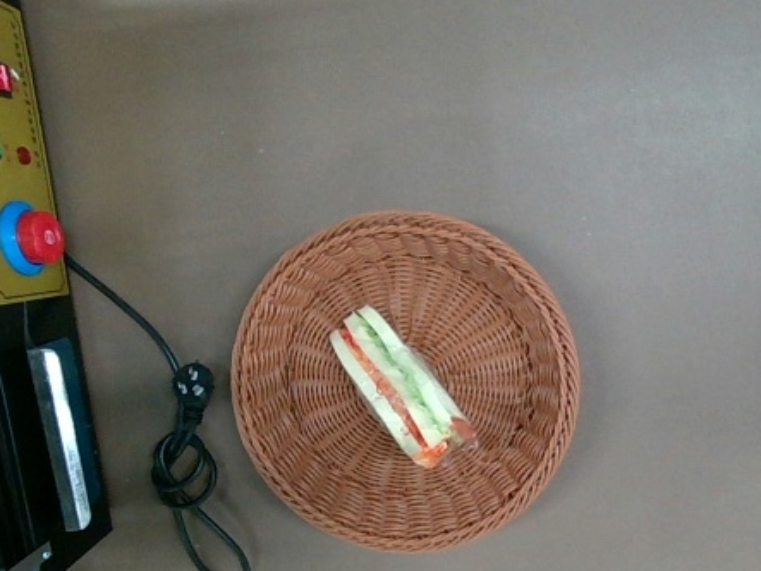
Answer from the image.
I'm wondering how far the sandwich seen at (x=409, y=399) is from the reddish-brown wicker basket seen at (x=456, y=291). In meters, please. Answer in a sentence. The reddish-brown wicker basket seen at (x=456, y=291) and the sandwich seen at (x=409, y=399) sit about 0.121 meters from each other.
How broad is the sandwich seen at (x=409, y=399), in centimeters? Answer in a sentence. The span of the sandwich seen at (x=409, y=399) from edge to edge is 5.2 centimeters.
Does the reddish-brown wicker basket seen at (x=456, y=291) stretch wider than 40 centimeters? No
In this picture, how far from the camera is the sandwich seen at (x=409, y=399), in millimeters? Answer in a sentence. The distance from the camera to the sandwich seen at (x=409, y=399) is 510 millimeters.
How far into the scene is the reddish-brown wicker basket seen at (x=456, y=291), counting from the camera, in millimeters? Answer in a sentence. Along the camera's viewing axis, the reddish-brown wicker basket seen at (x=456, y=291) is 579 millimeters out.
